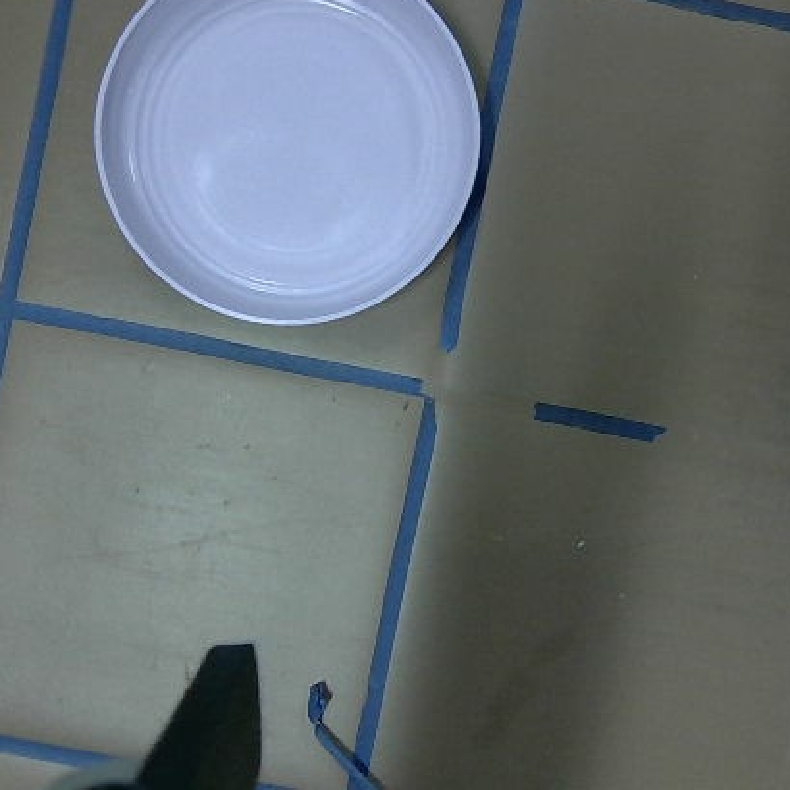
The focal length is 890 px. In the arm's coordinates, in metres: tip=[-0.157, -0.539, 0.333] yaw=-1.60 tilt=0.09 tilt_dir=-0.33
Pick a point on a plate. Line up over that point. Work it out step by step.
Plate: at (289, 114)
Spot straight below the gripper: (474, 420)
Gap right in the image ~ -0.099 m
Gap up in the image ~ 0.170 m
Image right, in the arm's axes = (cos(yaw), sin(yaw)) = (cos(-1.60), sin(-1.60)) = (-0.029, -1.000)
Image up, in the arm's axes = (-sin(yaw), cos(yaw)) = (1.000, -0.029)
Move = gap right * image right + gap up * image up = -0.099 * (-0.029, -1.000) + 0.170 * (1.000, -0.029) = (0.173, 0.094) m
New position = tip + move = (-0.157, -0.539) + (0.173, 0.094) = (0.016, -0.445) m
Distance to move = sqrt(0.173**2 + 0.094**2) = 0.197 m
Already lined up (within 0.02 m)? 0.197 >= 0.02, so no
